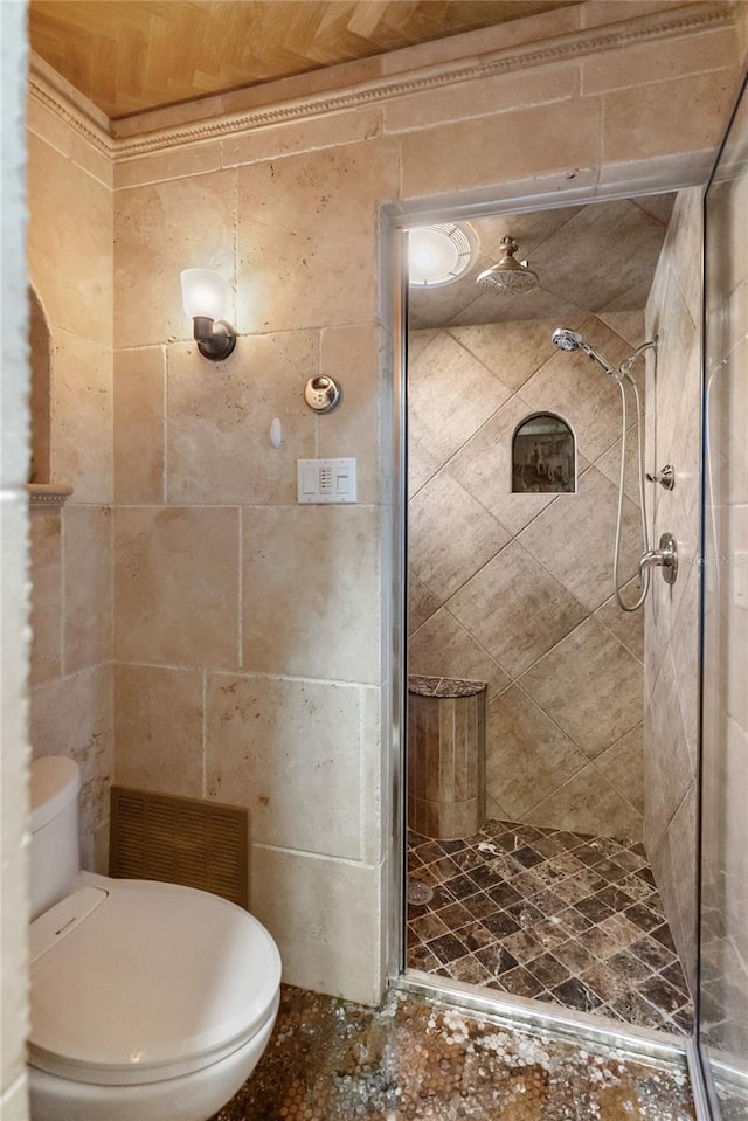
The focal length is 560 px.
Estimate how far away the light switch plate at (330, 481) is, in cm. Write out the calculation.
Edge pixels: (296, 481), (357, 481)
Actual size ≈ 15.5 cm
Size in pixels = 357 - 296 = 61 px
Distance from the camera = focal length · actual size / size in pixels = 560 · 15.5 / 61 = 142.3 cm
